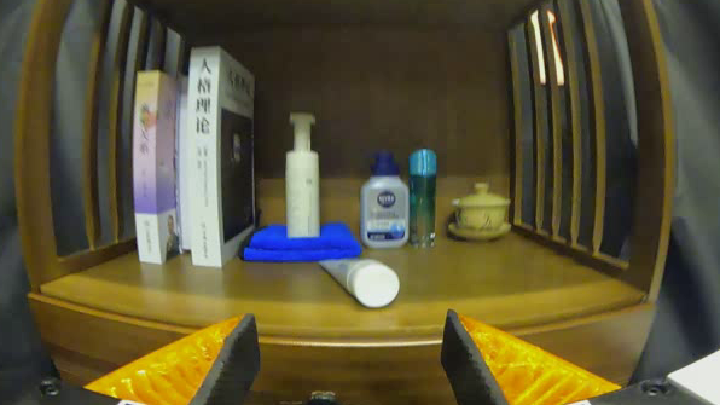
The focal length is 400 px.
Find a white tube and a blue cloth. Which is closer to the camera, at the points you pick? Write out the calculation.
White tube: at (364, 273), depth: about 29.2 cm
Blue cloth: at (272, 247), depth: about 43.0 cm
Compare the depths: 29.2 < 43.0
Answer: white tube
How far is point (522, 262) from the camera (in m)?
0.398
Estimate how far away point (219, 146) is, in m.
0.404
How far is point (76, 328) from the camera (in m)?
0.236
